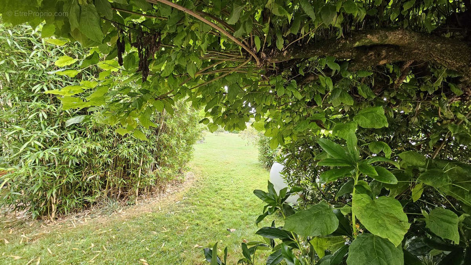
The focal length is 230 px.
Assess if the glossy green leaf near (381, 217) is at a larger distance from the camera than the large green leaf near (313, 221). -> no
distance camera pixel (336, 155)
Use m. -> 0.809m
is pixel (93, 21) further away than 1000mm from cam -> no
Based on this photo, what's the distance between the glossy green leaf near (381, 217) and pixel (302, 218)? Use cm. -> 22.9cm
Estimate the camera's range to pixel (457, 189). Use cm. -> 89.6cm
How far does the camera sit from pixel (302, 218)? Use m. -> 0.764m
